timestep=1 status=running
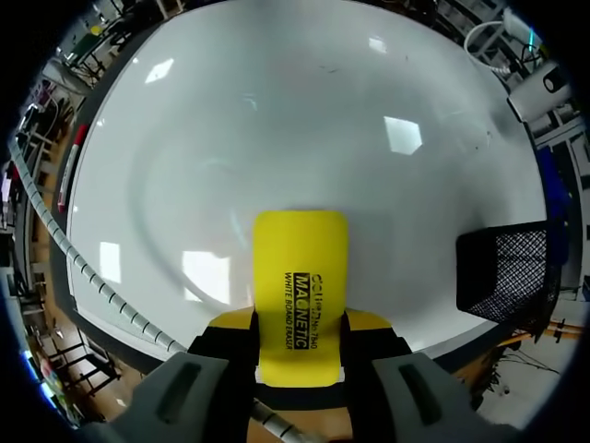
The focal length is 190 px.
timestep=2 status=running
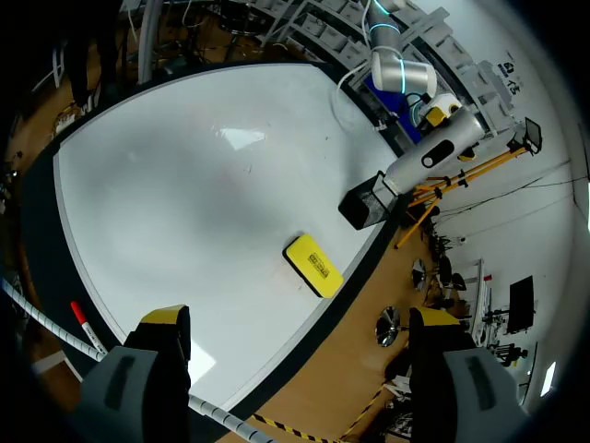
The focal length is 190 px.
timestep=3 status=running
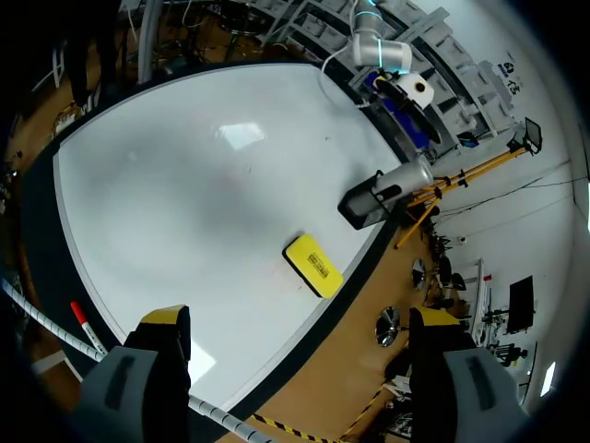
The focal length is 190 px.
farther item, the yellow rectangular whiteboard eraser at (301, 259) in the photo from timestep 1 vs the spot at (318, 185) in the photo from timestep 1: the spot at (318, 185) in the photo from timestep 1
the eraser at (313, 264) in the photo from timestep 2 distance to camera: 303 mm
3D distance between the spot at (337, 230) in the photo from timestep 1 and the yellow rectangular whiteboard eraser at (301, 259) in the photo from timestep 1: 22 mm
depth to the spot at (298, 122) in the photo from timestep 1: 133 mm
